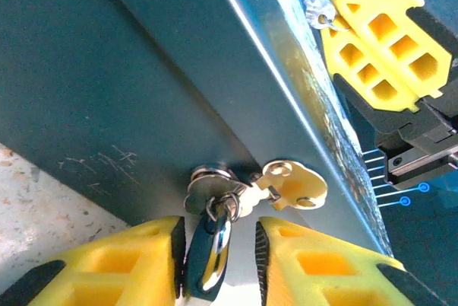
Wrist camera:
Would choosing the key @ (x=319, y=11) be an error if the request was for whichever of the key @ (x=319, y=11) and the small dark bluish-grey padlock @ (x=198, y=260) is further right in the image?
no
Suppose the key @ (x=319, y=11) were carried across to the other side of the gripper. Would the gripper then be to the right of it, as the camera sees it?
yes
Suppose a leash fixed at the camera lets a toy go as far as the key @ (x=319, y=11) at most. Could the toy get to the small dark bluish-grey padlock @ (x=198, y=260)?
yes
Suppose the wrist-camera picture is spun 180 degrees. Of the small dark bluish-grey padlock @ (x=198, y=260) or the key @ (x=319, y=11), which ends up closer to the image's bottom?
the key
